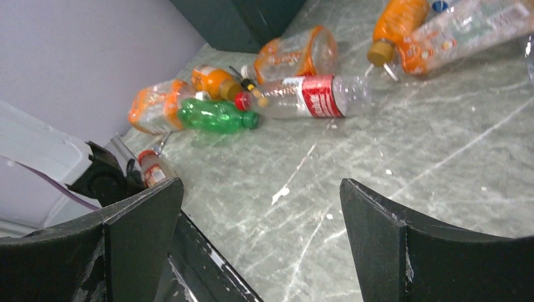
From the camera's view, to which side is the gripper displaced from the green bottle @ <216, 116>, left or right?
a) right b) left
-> a
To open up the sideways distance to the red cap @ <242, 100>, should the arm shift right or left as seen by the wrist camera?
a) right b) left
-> a
